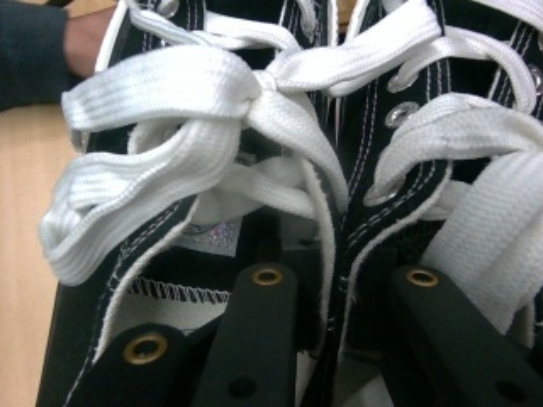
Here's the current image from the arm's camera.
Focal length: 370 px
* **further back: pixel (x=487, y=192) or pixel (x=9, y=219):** pixel (x=9, y=219)
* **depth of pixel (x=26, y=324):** 31 centimetres
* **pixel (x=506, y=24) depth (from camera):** 12 centimetres
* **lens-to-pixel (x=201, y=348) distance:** 7 centimetres
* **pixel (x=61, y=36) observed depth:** 33 centimetres
